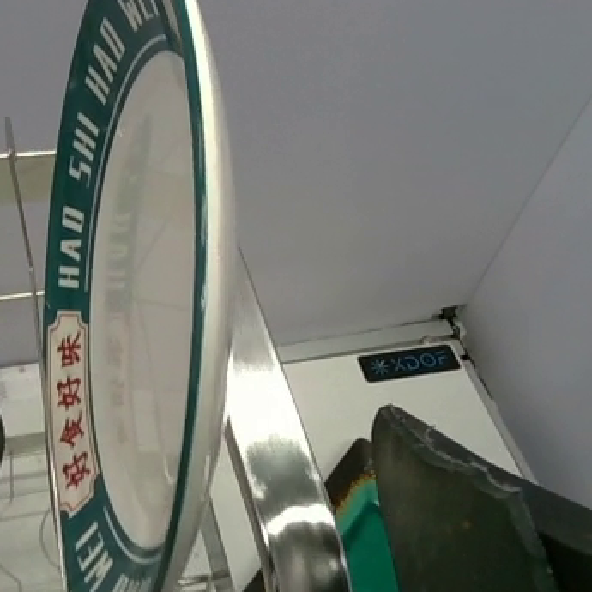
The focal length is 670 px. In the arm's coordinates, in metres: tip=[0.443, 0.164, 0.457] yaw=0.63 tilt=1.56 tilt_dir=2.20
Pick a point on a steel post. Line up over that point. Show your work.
Steel post: at (275, 491)
Going straight down, the gripper lands at: (184, 421)
Offset right in the picture ≈ 0.022 m
Offset up in the picture ≈ -0.006 m
Picture right, in the arm's axes = (cos(yaw), sin(yaw)) = (cos(0.63), sin(0.63)) = (0.808, 0.589)
Picture up, in the arm's axes = (-sin(yaw), cos(yaw)) = (-0.589, 0.808)
Move = offset right · picture right + offset up · picture up = 0.022 · (0.808, 0.589) + (-0.006) · (-0.589, 0.808) = (0.021, 0.008) m
Target = tip + move = (0.443, 0.164) + (0.021, 0.008) = (0.464, 0.172) m
Length of the move = √(0.021² + 0.008²) = 0.022 m
Lined up to begin with (within 0.02 m)? 0.022 ≥ 0.02, so no
